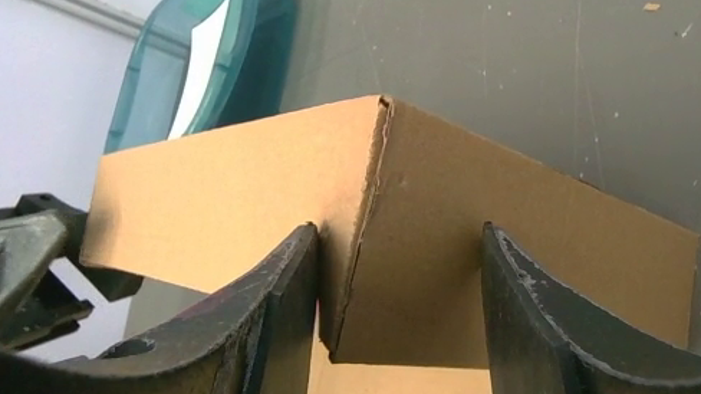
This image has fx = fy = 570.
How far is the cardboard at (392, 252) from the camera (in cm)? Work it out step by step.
True span ≈ 6.2 cm
Edges: (351, 361), (444, 121)
Span in the image = sqrt((444 - 351)^2 + (361 - 121)^2) = 257 px
Distance from the camera = focal length * true span / span in the image = 570 * 6.2 / 257 = 13.8 cm
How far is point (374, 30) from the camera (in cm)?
49.4
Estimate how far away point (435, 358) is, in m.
0.141
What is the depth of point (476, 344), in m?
0.149
